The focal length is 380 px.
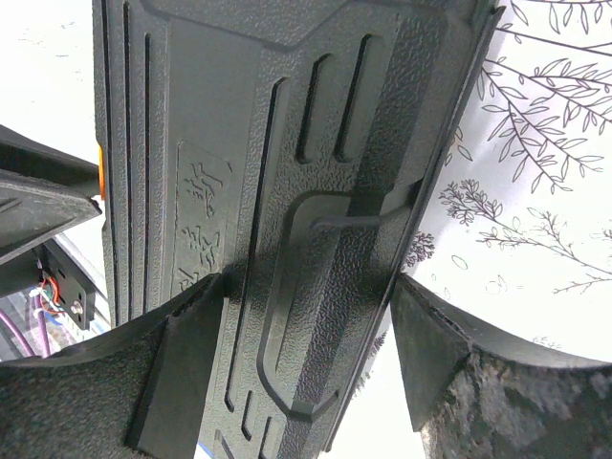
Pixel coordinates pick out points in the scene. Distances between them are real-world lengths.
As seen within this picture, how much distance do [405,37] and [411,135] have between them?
2.1 cm

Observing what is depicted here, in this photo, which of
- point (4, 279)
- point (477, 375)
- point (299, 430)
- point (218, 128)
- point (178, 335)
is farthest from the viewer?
point (4, 279)

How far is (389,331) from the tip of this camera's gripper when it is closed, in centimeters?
6.1

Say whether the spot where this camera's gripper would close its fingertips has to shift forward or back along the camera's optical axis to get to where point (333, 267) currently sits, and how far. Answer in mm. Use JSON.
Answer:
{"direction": "back", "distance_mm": 38}

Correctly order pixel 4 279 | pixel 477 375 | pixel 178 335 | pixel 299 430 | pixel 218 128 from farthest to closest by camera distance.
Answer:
1. pixel 4 279
2. pixel 299 430
3. pixel 218 128
4. pixel 178 335
5. pixel 477 375

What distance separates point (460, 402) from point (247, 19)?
110 millimetres

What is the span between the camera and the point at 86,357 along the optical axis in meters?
0.066

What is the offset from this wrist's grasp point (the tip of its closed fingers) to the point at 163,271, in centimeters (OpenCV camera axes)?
(-6.6, -0.2, 2.2)

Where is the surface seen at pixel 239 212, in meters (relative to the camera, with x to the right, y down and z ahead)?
(-0.024, -0.007, 0.128)

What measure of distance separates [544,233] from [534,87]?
5.1 cm

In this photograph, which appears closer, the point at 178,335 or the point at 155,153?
the point at 178,335

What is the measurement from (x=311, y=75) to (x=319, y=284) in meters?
0.060

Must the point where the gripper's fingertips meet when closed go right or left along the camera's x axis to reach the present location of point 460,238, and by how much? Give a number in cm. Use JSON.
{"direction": "right", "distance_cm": 6.3}

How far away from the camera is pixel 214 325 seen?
128 mm

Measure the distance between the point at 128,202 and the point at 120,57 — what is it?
0.202ft

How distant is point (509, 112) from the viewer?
0.130m

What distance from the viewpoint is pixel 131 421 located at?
0.229 ft

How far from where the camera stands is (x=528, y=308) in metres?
0.146

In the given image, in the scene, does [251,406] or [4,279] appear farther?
[4,279]

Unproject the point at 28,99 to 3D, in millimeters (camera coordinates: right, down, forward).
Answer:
(-257, -123, 339)

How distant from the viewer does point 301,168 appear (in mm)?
107

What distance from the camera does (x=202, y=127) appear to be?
0.128 m

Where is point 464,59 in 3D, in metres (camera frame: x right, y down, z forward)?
(0.038, -0.043, 0.092)

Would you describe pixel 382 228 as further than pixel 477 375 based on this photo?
Yes

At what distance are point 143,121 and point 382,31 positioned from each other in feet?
0.338

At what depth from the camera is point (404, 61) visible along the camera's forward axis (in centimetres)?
8.4

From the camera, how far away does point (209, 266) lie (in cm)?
14.9
